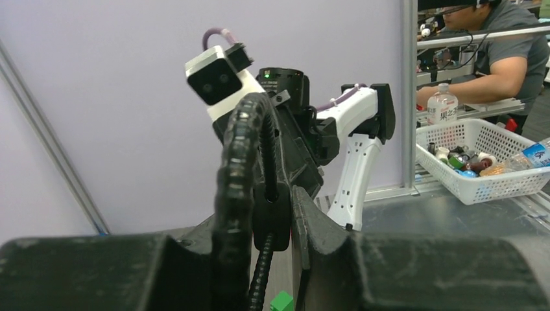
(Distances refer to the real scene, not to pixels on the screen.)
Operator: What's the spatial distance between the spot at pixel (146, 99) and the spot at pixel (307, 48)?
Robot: Straight-line distance, the spot at pixel (146, 99) to the spot at pixel (307, 48): 0.453 meters.
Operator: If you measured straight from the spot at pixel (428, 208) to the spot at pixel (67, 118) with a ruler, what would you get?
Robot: As the crow flies, the spot at pixel (428, 208) to the spot at pixel (67, 118) is 1.044 meters.
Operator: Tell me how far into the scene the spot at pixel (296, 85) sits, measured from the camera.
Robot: The distance between the lens and the spot at pixel (296, 85) is 0.333 meters.
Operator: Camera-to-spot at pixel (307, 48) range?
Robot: The spot at pixel (307, 48) appears at a camera distance of 0.701 meters.
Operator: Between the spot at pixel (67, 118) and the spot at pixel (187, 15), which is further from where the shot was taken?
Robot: Comparing the spot at pixel (187, 15) with the spot at pixel (67, 118), the object at greater depth is the spot at pixel (67, 118).
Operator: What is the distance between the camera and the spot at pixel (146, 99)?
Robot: In this image, the depth of the spot at pixel (146, 99) is roughly 0.764 meters.
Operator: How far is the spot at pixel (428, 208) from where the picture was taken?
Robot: Relative to the camera, the spot at pixel (428, 208) sits at a depth of 0.764 meters.
